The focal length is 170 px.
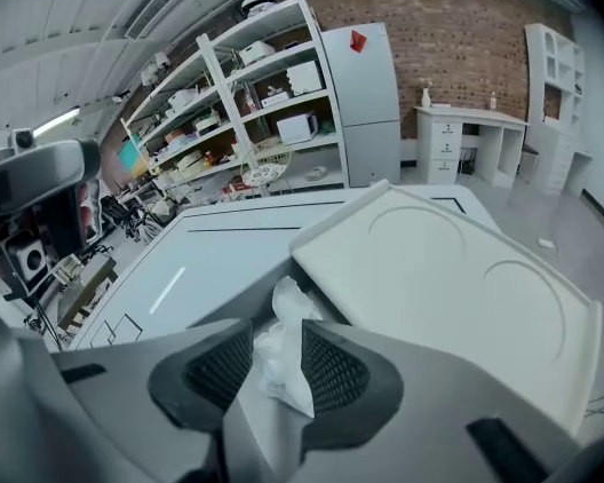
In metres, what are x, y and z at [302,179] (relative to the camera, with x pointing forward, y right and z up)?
(1.955, 0.017, 0.725)

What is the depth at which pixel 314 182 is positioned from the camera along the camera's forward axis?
1.880 m

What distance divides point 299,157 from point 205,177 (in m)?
1.492

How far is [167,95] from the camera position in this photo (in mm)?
1547

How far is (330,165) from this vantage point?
2.050m

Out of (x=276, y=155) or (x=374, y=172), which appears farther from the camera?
(x=276, y=155)

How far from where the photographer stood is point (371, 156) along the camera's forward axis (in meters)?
1.573

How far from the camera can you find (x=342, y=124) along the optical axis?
1414 millimetres

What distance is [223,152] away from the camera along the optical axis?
7.620ft

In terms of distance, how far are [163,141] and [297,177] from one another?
259.6 cm

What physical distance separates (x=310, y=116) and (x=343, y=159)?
56.4 centimetres

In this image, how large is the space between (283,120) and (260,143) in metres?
0.462

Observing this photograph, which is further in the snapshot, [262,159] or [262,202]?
[262,159]

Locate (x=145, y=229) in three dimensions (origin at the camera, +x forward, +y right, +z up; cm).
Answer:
(192.3, -226.3, 17.1)

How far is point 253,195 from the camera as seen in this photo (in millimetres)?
2205

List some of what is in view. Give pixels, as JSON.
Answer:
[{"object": "crumpled white tissue", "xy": [283, 353]}]

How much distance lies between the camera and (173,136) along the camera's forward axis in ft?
5.578

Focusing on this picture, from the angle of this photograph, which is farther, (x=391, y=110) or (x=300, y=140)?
(x=300, y=140)
